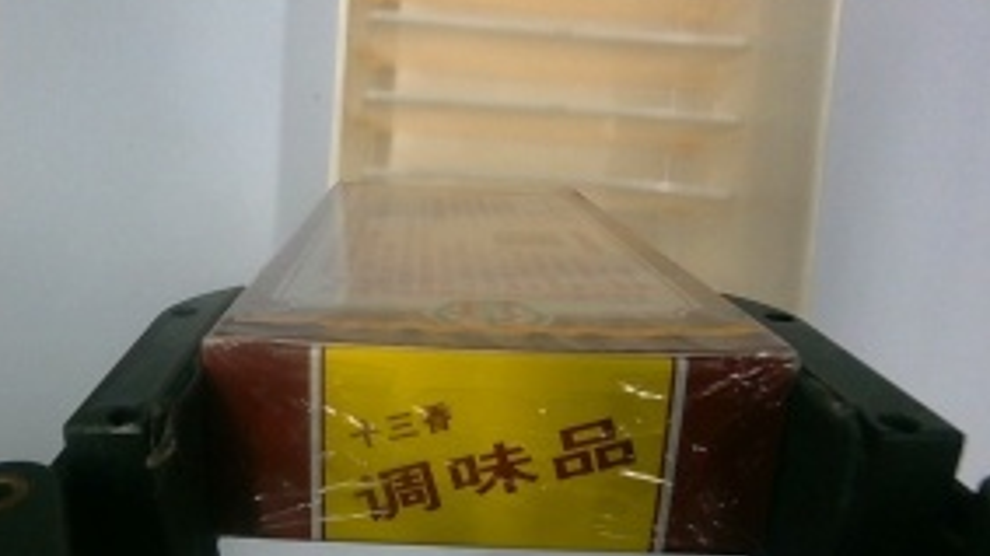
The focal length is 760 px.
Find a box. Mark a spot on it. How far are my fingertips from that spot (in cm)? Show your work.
Where the fingertips would meet: at (454, 354), depth ≈ 11.2 cm
Box: at (495, 389), depth ≈ 7.6 cm
Ahead = object depth - fingertip depth = 7.6 - 11.2 = -3.6 cm
Right of the fingertips ≈ 0.1 cm
Down from the fingertips ≈ 0.1 cm
Distance = √(ahead² + right² + down²) = √((-3.6)² + 0.1² + 0.1²) = 3.6 cm
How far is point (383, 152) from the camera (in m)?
0.280
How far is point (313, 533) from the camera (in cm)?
8.2
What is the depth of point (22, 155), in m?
0.303
